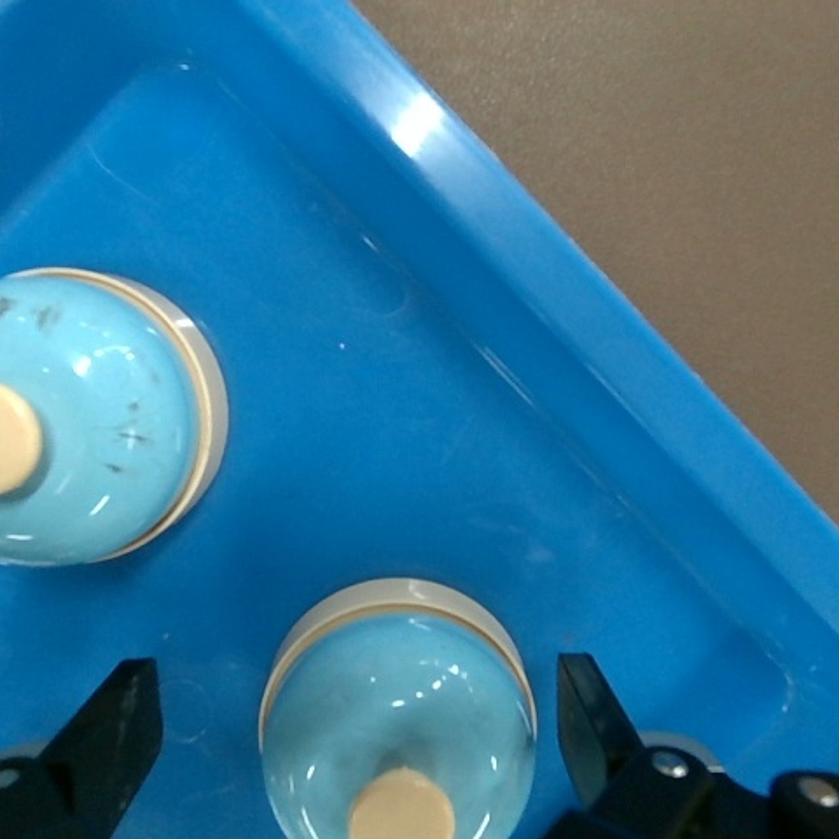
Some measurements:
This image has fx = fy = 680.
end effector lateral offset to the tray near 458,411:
0.024 metres to the right
